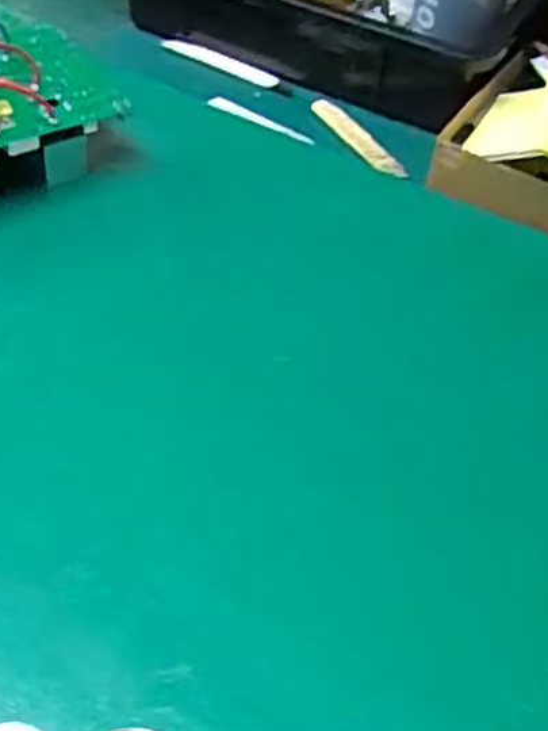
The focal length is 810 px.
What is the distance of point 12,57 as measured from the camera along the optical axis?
619 millimetres

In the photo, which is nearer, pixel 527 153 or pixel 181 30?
pixel 527 153

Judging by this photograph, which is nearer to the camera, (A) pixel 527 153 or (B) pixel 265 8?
(A) pixel 527 153

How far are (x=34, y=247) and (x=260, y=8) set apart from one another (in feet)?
1.065

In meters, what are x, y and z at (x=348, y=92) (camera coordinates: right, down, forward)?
(0.070, -0.245, 0.785)

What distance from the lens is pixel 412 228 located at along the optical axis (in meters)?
0.638

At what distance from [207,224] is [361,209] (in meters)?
0.121

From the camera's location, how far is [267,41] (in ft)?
2.646

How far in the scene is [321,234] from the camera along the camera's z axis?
0.650 metres

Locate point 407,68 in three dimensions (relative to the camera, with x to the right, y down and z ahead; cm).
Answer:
(11.6, -24.9, 73.4)

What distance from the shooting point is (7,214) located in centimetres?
62.8

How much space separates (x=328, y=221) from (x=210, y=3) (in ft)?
0.927

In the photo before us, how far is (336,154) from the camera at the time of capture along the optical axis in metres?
0.679

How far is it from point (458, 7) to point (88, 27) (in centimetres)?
35.5

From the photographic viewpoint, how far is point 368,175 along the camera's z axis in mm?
668

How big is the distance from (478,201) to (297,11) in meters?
0.263

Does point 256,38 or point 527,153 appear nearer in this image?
point 527,153

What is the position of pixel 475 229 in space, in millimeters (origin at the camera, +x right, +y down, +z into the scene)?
(153, -100, 626)

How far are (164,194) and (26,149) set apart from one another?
106 mm

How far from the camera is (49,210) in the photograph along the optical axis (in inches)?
24.87

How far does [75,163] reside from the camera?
2.056 ft
